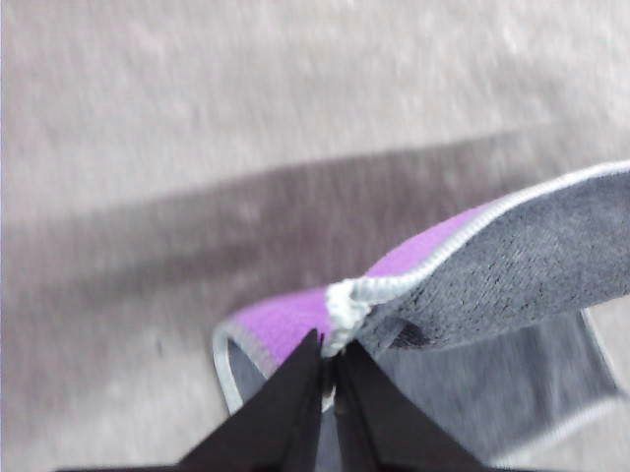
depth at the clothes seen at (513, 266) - 7.3 inches.
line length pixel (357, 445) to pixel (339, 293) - 1.2 inches.
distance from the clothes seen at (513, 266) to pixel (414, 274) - 3.8 inches.
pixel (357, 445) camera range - 3.2 inches.
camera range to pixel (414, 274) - 4.2 inches.
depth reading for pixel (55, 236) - 6.8 inches.
